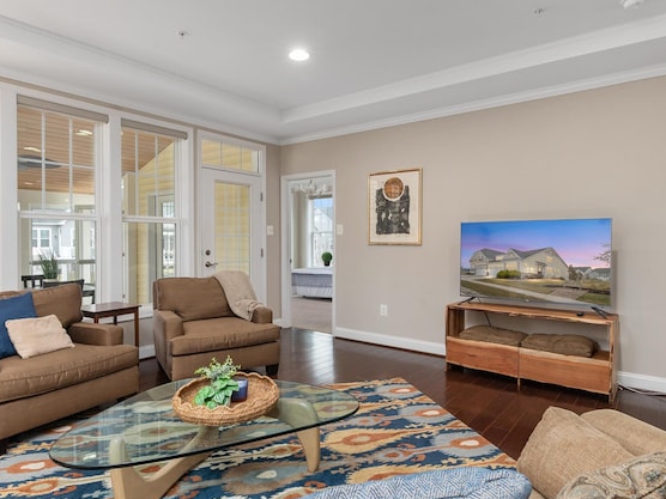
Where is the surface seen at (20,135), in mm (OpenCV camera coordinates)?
(-2615, -952, 3860)

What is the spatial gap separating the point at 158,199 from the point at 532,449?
4.44 metres

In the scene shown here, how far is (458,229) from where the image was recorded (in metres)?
4.58

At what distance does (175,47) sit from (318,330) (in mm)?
3737

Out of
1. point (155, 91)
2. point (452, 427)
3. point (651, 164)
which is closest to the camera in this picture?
point (452, 427)

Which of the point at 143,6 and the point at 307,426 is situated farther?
the point at 143,6

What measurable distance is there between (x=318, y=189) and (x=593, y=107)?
6.25 m

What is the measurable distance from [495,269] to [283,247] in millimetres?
2960

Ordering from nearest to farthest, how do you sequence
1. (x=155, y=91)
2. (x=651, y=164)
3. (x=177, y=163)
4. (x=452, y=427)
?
(x=452, y=427) < (x=651, y=164) < (x=155, y=91) < (x=177, y=163)

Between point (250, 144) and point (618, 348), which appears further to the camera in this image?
point (250, 144)

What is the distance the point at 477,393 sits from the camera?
355 centimetres

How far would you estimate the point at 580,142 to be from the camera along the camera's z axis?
3884 mm

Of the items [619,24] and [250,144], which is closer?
[619,24]

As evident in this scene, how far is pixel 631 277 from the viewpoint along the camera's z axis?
364cm

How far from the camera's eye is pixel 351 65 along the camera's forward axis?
393 centimetres

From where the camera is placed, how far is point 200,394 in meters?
2.12

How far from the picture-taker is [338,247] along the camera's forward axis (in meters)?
5.59

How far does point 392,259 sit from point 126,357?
2.92 m

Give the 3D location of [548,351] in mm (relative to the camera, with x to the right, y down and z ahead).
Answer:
(1730, 820, 3647)

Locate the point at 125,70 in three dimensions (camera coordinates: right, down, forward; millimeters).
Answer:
(-1727, -1492, 3829)

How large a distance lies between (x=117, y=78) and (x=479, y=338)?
3825 millimetres

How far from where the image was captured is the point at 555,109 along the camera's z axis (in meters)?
4.01

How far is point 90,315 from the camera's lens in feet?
12.1
